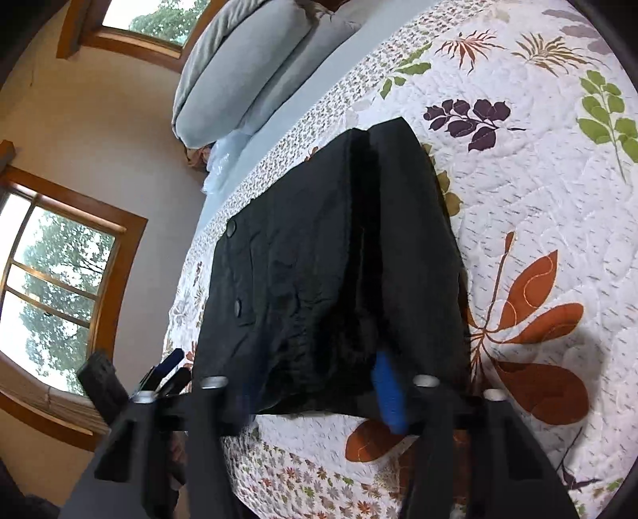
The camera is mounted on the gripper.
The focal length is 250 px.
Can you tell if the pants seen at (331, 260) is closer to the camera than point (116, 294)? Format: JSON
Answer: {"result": true}
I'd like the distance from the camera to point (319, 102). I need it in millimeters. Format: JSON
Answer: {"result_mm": 465}
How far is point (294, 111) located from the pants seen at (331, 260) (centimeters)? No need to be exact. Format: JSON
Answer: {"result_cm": 65}
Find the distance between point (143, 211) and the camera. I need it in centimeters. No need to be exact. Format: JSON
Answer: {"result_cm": 145}
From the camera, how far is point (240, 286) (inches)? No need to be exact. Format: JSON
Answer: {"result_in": 9}
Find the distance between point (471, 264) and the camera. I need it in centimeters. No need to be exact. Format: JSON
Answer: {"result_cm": 13}
